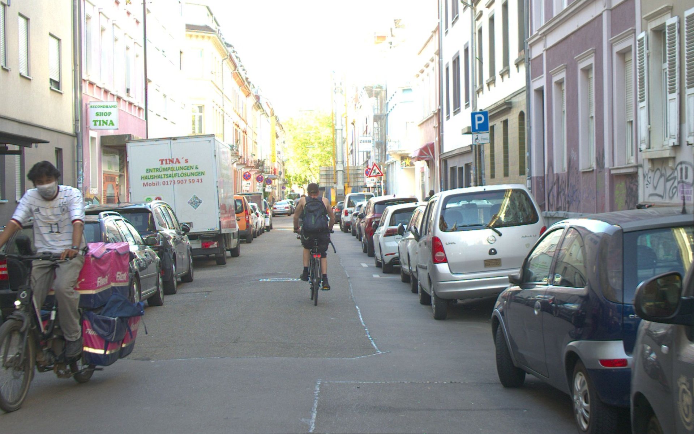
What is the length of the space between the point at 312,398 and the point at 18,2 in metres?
19.6

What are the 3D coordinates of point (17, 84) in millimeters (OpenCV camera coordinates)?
(-7108, -2769, 26885)

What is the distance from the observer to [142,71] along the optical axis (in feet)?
147

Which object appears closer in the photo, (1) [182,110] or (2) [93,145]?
(2) [93,145]

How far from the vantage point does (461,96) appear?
47.9 meters

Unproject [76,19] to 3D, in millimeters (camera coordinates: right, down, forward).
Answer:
(-7208, -5163, 33304)

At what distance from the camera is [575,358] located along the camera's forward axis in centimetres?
752

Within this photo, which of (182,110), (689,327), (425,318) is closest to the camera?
(689,327)

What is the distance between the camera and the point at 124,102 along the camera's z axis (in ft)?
117

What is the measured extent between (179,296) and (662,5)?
9.25 m

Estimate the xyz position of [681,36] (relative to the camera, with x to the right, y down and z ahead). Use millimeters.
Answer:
(4870, -2526, 17917)

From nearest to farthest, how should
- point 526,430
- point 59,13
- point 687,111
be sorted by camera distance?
1. point 526,430
2. point 687,111
3. point 59,13

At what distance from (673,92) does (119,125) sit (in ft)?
66.5

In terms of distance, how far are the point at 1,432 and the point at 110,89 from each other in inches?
1202

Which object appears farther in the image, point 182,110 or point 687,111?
point 182,110

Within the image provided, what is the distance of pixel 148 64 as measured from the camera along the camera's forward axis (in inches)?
1842

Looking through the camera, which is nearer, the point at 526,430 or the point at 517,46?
the point at 526,430

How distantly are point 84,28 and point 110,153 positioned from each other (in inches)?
185

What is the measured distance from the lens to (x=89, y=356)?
9.99 meters

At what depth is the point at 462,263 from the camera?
15.6m

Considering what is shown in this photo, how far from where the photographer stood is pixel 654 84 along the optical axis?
1932cm

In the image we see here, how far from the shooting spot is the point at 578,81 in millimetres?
25530

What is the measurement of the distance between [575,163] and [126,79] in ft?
65.2
